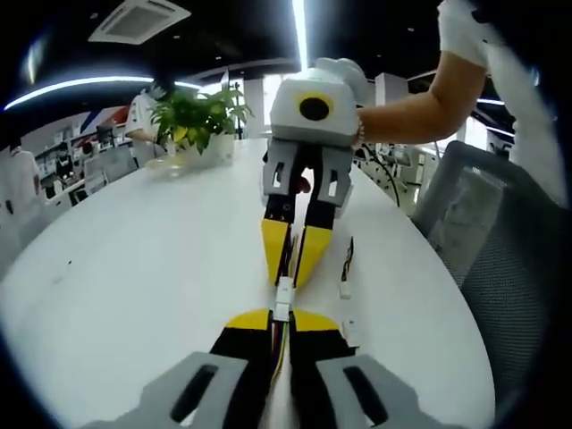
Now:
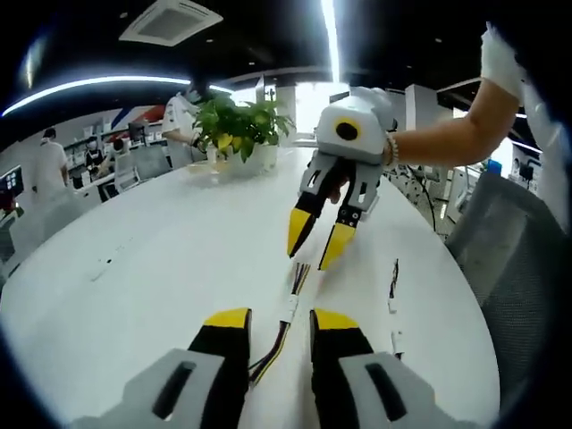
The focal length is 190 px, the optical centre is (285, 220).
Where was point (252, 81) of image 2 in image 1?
[218, 76]
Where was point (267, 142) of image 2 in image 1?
[224, 132]
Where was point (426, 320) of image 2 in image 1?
[389, 305]
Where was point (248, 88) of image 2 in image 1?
[214, 83]
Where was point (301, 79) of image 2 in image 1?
[269, 72]
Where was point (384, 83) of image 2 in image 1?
hidden
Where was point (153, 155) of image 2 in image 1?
[120, 156]
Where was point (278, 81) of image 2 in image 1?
[245, 75]
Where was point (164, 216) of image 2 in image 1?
[123, 214]
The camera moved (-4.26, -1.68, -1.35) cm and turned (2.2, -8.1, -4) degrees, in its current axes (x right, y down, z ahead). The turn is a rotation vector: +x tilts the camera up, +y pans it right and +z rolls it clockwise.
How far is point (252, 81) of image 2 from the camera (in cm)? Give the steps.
In image 1: (218, 76)
Lens distortion: too large to triangulate
Depth by eye ≈ 389.5 cm
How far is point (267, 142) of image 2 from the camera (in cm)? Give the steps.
In image 1: (224, 132)
Lens distortion: too large to triangulate
Depth by eye ≈ 64.7 cm
